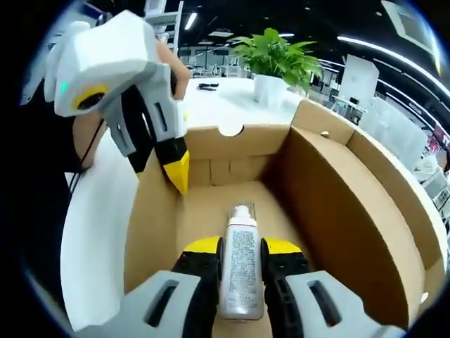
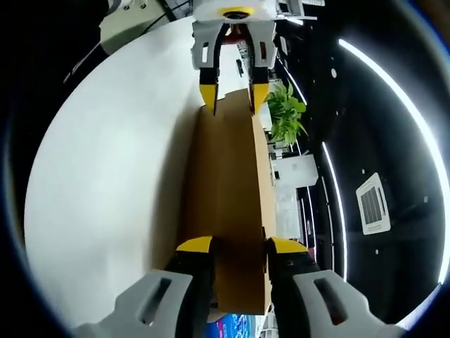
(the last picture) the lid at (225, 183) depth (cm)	14.6
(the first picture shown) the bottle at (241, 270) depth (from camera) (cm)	8.5
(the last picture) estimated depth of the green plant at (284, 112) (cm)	72.3
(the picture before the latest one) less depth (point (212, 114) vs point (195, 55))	point (212, 114)
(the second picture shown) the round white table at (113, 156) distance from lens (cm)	8.9
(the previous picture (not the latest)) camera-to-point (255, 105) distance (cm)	54.5
